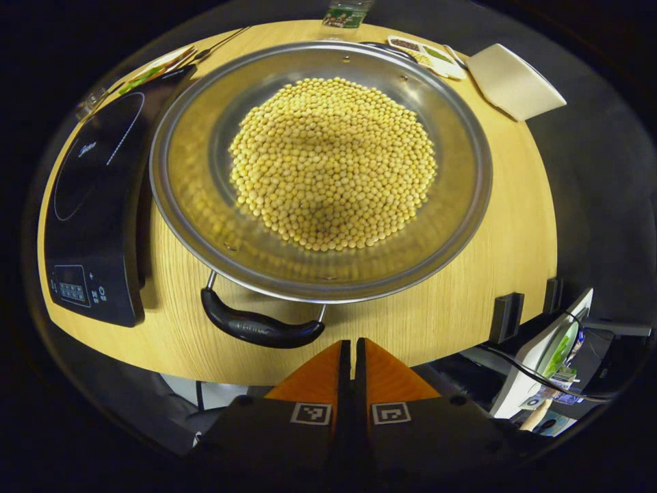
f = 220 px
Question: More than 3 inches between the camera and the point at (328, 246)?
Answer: yes

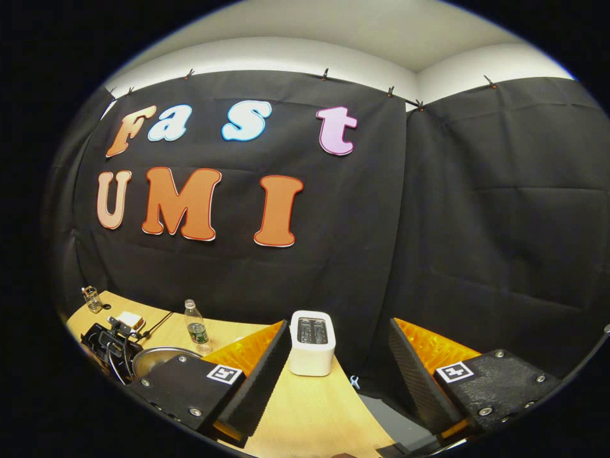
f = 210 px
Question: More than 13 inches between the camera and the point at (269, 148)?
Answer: yes

